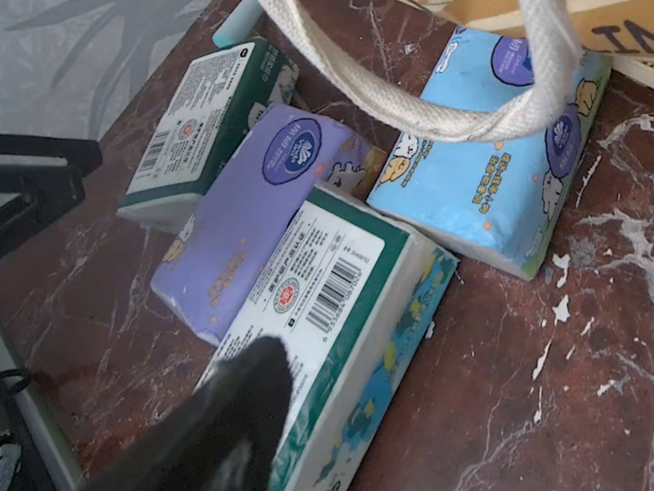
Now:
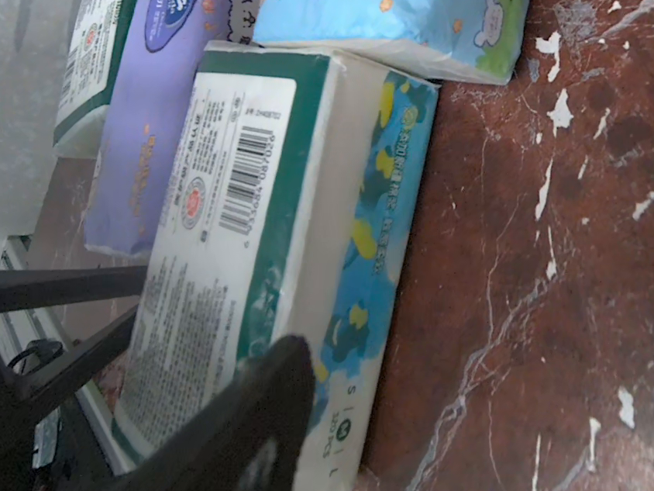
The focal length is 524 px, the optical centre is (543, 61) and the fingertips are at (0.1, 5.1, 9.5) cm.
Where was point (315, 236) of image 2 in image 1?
[366, 347]
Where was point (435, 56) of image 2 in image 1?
[500, 258]
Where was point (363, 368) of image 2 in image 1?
[359, 446]
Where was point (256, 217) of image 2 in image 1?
[336, 323]
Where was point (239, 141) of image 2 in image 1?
[334, 266]
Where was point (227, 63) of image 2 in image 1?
[333, 206]
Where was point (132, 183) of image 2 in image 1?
[225, 262]
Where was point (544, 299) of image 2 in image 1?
[529, 436]
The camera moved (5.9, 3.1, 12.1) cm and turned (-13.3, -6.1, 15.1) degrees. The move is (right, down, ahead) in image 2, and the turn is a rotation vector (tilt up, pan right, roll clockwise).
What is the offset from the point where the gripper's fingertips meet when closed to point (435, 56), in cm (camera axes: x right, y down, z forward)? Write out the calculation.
Same point in image 1: (500, 258)
Lens distortion: small
With the camera's turn undone = (500, 258) rotated by (13.3, 6.1, -15.1) degrees = (591, 126)
Shift in x = 591 - 435 = 156 px
Pixels from centre = 591 - 543 = 48 px
Depth = (focal length * move right - pixels from centre * move ahead) / shift = (524 * 5.9 - 48 * 12.1) / 156 = (3091.6 - 580.8) / 156 = 2510.8 / 156 = 16.1 cm
Right of the camera = (x - centre x) * depth / focal length = (435 - 543) * 16.1 / 524 = -3.3 cm
Down from the camera = (y - centre y) * depth / focal length = (56 - 61) * 16.1 / 524 = -0.2 cm
Offset = (right, down, depth) - fingertips = (-3.3, -0.2, 16.1) - (0.1, 5.1, 9.5) = (-3.4, -5.3, 6.6) cm
Between the fingers? no
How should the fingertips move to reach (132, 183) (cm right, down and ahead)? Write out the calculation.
Same point in image 1: (225, 262)
Lens distortion: small
With the camera's turn undone = (225, 262) rotated by (13.3, 6.1, -15.1) degrees = (355, 185)
Shift in x = 355 - 132 = 223 px
Pixels from centre = 355 - 543 = -188 px
Depth = (focal length * move right - pixels from centre * move ahead) / shift = (524 * 5.9 - (-188) * 12.1) / 223 = (3091.6 - (-2274.8)) / 223 = 5366.4 / 223 = 24.1 cm
Right of the camera ~ -19.0 cm
Down from the camera ~ 5.2 cm
Offset = (right, down, depth) - fingertips = (-19.0, 5.2, 24.1) - (0.1, 5.1, 9.5) = (-19.1, 0.1, 14.6) cm
Between the fingers? no
